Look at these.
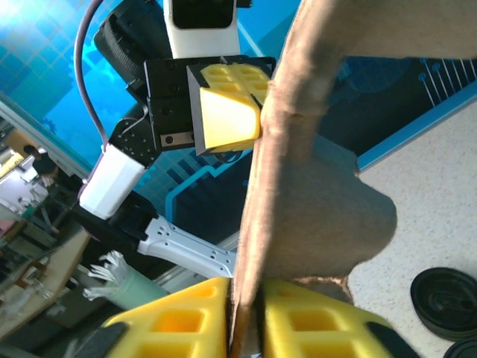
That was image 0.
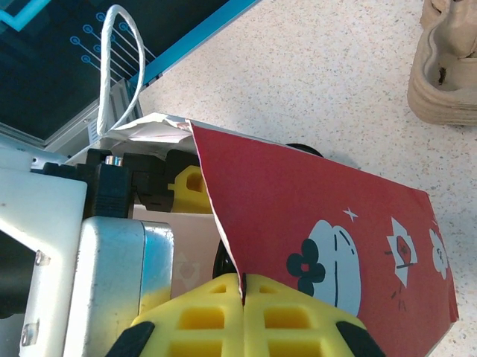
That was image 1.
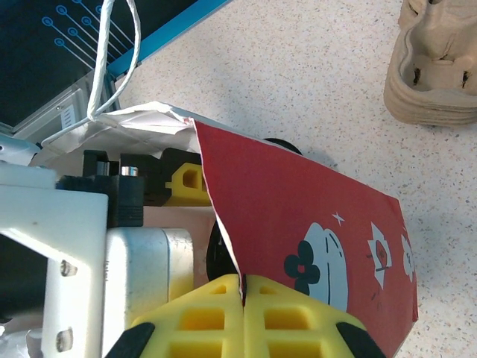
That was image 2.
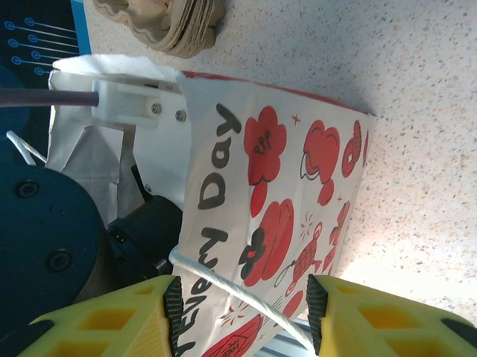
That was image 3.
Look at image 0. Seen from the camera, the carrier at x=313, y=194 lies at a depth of 0.085 metres.
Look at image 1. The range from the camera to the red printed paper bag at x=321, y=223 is 0.126 metres.
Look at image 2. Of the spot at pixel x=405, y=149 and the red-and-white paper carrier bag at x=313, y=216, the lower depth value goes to the red-and-white paper carrier bag at x=313, y=216.
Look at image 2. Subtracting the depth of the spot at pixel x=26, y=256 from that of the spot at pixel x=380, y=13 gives 0.305 metres.
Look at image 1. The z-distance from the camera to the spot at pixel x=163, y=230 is 0.083 metres.
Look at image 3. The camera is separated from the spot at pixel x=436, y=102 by 0.263 metres.
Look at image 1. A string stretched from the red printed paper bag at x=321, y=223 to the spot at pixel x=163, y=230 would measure 0.072 metres.
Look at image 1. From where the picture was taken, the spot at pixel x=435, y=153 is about 0.347 metres away.
